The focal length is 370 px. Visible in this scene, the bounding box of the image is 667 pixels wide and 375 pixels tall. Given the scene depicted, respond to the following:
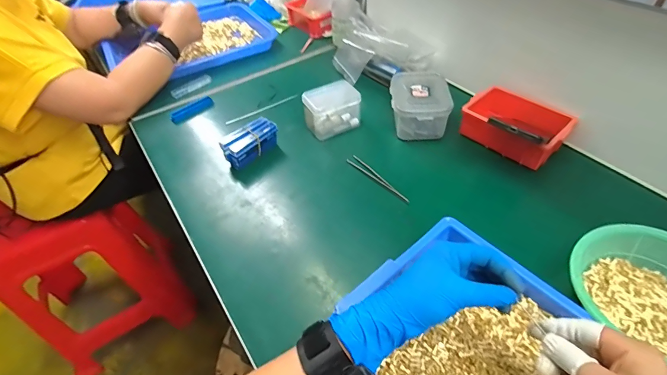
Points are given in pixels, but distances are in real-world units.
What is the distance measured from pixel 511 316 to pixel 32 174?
93.0 cm

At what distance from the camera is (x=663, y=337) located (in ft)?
1.235

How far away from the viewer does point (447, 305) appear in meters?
0.308

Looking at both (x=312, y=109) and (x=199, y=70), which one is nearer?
(x=312, y=109)

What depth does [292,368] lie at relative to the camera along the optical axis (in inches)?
11.75

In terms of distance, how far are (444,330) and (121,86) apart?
0.708m

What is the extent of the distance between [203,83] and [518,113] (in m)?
0.633

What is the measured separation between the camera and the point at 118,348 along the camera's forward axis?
123.7 cm

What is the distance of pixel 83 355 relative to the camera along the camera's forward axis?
109.4 cm

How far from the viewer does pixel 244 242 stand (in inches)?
19.72

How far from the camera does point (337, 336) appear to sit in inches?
11.92

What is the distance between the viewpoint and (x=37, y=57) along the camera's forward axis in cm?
62.4

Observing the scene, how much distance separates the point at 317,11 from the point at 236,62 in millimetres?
249

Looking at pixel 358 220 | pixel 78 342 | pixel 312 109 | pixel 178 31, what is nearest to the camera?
pixel 358 220

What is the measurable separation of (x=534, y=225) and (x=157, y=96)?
74.7cm

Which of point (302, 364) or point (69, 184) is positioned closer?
point (302, 364)

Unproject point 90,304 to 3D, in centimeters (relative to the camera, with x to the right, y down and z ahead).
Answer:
(-92.6, 44.8, 139.4)

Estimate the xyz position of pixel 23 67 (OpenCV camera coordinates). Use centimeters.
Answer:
(-51.8, -20.1, 61.1)

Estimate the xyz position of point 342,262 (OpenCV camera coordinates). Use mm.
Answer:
(12, 101, 489)

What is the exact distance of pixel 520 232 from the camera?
1.856 feet

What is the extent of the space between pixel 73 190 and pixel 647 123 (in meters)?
1.191

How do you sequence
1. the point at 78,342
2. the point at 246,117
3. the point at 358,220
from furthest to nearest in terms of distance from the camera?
the point at 78,342
the point at 246,117
the point at 358,220

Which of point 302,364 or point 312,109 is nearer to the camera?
point 302,364
